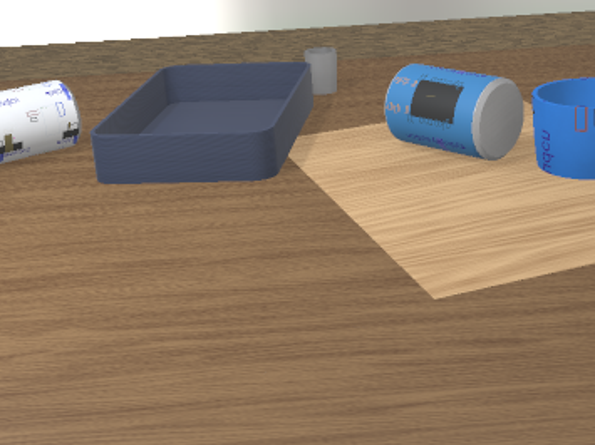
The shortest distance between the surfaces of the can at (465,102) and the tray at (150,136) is 9.1 cm.
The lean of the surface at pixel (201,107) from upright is 88°.
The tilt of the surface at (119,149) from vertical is 0°.
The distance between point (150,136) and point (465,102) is 27.4 cm.
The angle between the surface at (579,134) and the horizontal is 88°.
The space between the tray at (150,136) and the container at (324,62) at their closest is 2.6 cm.
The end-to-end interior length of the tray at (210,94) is 25.0 cm.
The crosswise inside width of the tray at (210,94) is 15.7 cm.
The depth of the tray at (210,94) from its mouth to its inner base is 4.1 cm.
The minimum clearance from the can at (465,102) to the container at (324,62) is 19.1 cm.
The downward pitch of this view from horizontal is 22°.
